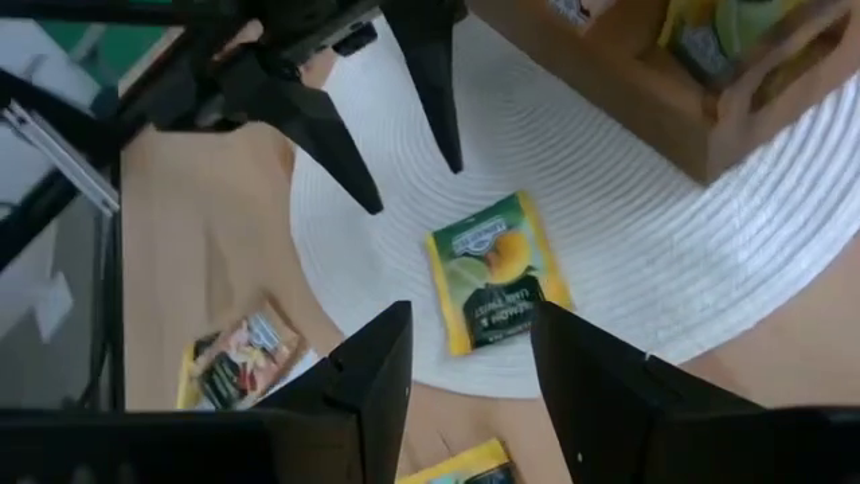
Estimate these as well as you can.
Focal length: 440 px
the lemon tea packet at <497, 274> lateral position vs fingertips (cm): right by 2.0
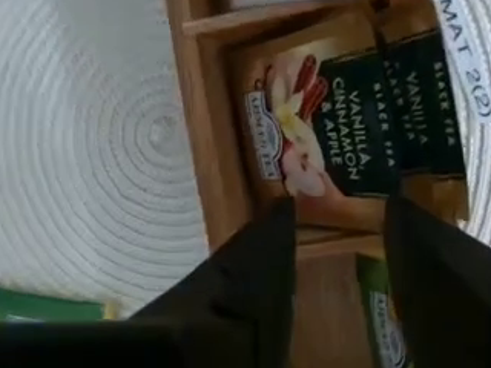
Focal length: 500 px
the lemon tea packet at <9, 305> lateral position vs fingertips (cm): left by 14.0
